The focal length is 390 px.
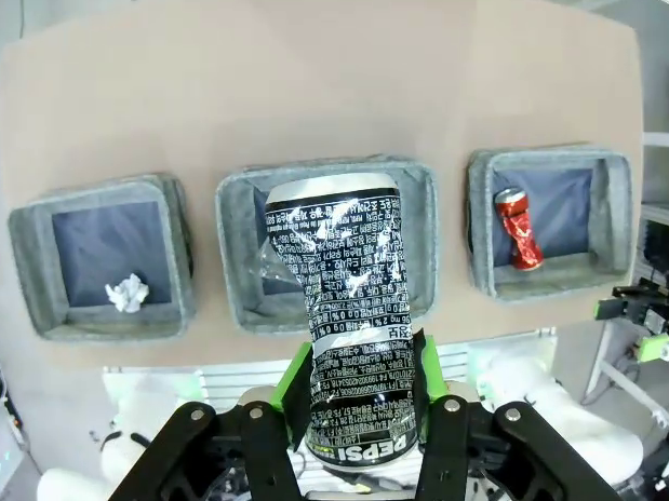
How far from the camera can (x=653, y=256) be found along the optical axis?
137.5 centimetres

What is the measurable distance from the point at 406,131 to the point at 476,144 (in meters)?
0.11

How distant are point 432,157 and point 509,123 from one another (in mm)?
145

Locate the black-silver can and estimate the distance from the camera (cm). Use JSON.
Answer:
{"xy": [346, 355], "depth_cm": 13.8}

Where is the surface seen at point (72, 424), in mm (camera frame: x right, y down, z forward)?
(-1416, 928, 1620)

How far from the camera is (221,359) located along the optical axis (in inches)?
24.04

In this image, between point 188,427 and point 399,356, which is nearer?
point 188,427

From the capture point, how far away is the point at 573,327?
172.1cm

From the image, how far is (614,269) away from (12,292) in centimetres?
220.2

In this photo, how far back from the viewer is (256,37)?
49.4 centimetres

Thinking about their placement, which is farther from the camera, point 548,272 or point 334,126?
point 548,272

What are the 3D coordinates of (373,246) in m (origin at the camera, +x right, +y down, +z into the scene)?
(0.013, -0.001, 0.129)

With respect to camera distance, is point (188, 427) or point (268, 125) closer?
point (188, 427)

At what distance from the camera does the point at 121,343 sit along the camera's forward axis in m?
0.51

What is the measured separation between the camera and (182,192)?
1.766 ft

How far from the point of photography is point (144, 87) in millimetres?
495

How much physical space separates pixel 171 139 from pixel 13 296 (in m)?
1.62

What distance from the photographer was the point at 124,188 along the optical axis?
45.5 centimetres
